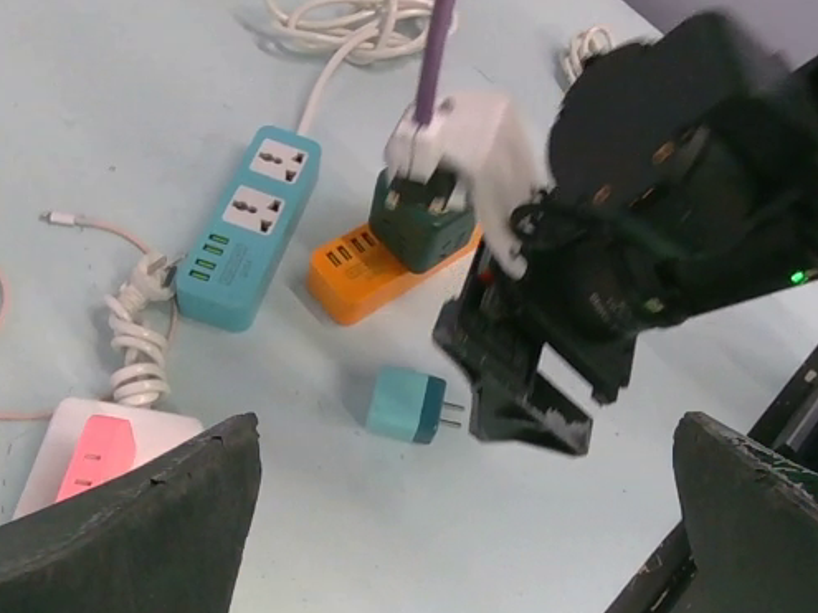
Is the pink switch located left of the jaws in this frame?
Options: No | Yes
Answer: Yes
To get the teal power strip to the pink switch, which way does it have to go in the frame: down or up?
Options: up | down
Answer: down
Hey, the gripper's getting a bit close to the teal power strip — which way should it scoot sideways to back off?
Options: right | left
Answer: right
